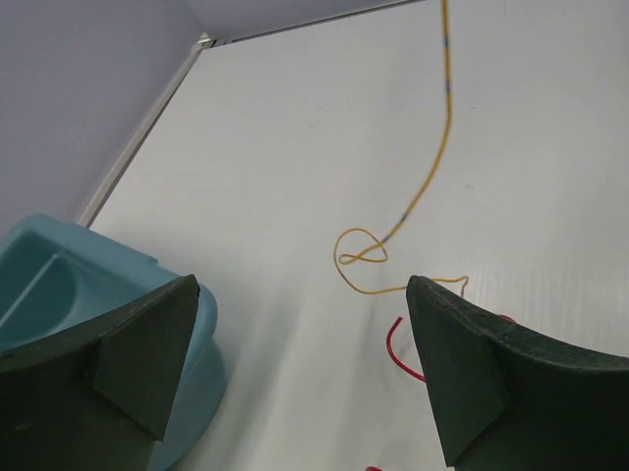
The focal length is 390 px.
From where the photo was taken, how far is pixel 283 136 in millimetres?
441

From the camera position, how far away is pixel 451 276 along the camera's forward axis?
280mm

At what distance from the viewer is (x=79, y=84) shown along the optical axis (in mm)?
515

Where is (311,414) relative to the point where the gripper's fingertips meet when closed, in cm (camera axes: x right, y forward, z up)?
(0.1, 11.9, -10.5)

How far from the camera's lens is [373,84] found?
427mm

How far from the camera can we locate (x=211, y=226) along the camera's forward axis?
1.346 feet

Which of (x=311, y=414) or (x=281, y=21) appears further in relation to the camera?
(x=281, y=21)

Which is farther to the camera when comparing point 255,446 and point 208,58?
point 208,58

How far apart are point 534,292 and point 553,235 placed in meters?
0.046

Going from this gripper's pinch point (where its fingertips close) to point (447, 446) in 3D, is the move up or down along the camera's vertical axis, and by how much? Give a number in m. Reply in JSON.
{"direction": "down", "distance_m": 0.043}

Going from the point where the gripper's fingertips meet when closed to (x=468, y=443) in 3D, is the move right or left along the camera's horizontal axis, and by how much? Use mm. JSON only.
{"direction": "right", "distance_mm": 43}

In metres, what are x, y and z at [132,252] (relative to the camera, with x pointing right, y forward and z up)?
(-0.144, 0.297, -0.009)

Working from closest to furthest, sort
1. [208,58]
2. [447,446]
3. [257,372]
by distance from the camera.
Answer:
1. [447,446]
2. [257,372]
3. [208,58]

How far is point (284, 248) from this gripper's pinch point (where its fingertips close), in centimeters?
20.7

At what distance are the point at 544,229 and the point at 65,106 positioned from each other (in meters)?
0.572

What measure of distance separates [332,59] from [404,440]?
43.2 cm

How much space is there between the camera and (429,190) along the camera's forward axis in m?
0.325

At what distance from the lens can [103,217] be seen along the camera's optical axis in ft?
1.644

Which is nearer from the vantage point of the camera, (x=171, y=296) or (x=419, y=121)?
(x=171, y=296)

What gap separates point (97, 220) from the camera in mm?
503

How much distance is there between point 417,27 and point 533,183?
0.266m

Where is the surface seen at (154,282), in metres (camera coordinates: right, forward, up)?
(-0.114, 0.268, -0.029)

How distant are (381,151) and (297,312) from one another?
0.569 feet

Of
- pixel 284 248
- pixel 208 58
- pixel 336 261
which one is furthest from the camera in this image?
pixel 208 58

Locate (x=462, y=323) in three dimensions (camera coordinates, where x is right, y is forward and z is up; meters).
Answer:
(0.037, 0.097, -0.021)

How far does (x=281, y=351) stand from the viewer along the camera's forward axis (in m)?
0.302

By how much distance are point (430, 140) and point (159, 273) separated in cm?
25.8
